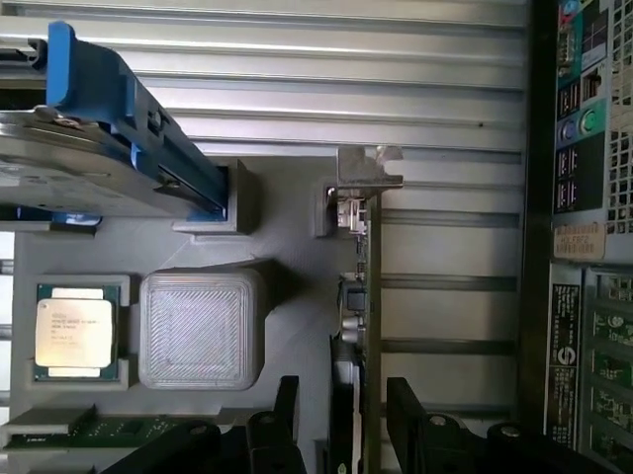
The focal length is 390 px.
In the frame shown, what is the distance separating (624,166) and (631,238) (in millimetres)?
32

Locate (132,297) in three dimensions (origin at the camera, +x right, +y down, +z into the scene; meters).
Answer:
(-0.104, 0.032, 0.219)

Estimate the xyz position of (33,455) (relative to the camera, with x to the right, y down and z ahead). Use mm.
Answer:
(-155, 118, 212)

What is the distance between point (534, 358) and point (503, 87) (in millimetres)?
164

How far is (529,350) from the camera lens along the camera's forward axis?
0.221 metres

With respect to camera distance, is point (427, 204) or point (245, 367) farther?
point (427, 204)

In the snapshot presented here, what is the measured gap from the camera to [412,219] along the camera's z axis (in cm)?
23.7

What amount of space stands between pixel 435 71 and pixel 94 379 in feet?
0.884

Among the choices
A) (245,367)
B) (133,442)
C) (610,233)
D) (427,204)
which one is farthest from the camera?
(427,204)

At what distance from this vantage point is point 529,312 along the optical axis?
0.730 ft

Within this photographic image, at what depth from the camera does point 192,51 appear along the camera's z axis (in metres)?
0.240

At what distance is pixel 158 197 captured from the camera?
155 mm

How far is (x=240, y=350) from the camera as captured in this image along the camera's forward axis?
89 millimetres

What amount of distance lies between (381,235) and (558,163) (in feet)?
0.348

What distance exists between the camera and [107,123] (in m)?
0.090

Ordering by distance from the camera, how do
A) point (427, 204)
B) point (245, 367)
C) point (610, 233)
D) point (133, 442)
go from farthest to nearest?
1. point (427, 204)
2. point (133, 442)
3. point (610, 233)
4. point (245, 367)

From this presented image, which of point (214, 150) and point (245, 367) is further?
point (214, 150)

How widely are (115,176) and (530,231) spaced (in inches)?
8.39

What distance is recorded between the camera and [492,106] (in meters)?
0.239

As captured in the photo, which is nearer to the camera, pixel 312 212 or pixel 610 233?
pixel 610 233

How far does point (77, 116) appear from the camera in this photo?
0.249 ft

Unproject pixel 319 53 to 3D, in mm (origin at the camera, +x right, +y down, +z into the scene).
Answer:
(3, -116, 240)

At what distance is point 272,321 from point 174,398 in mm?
72
